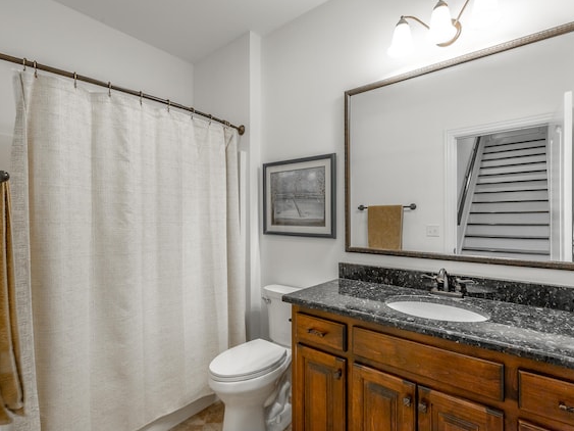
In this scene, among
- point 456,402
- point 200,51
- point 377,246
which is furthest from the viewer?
point 200,51

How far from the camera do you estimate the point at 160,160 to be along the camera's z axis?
190 cm

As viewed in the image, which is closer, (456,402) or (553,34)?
(456,402)

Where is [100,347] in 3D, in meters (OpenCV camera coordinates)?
(-0.93, 0.66, 1.66)

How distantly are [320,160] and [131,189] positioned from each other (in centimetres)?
110

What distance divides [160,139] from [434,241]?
5.24 ft

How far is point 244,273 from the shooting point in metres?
2.35

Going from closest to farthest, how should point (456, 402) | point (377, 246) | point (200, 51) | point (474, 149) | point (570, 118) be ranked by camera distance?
point (456, 402) < point (570, 118) < point (474, 149) < point (377, 246) < point (200, 51)

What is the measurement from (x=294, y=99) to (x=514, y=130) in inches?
51.2

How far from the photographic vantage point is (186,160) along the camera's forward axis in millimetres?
2004

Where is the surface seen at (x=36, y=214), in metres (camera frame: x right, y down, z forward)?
(-1.09, 0.00, 1.45)

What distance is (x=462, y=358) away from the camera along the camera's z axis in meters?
1.08

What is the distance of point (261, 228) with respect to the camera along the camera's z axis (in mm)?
2431

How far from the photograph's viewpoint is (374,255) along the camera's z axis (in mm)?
1841

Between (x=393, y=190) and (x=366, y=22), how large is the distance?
38.3 inches

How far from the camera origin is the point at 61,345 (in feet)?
4.93

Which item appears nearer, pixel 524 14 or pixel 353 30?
pixel 524 14

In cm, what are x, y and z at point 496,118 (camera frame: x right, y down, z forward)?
(94, -43, 145)

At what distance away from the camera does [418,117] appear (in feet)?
5.51

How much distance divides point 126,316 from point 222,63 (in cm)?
192

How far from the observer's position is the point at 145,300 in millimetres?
1814

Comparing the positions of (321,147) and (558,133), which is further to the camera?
(321,147)

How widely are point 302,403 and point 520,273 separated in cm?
114
